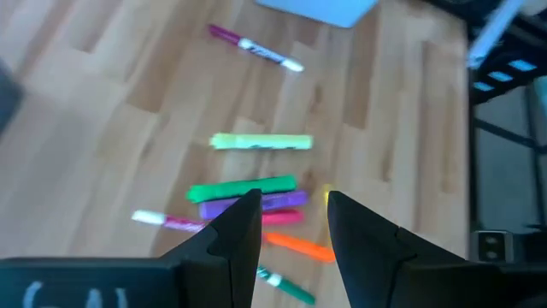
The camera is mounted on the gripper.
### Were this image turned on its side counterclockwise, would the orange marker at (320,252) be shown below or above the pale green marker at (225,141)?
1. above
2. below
1. above

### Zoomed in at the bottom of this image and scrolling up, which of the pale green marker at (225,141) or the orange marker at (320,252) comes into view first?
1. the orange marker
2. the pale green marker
1. the orange marker

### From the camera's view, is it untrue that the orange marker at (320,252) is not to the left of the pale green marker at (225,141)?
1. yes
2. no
2. no

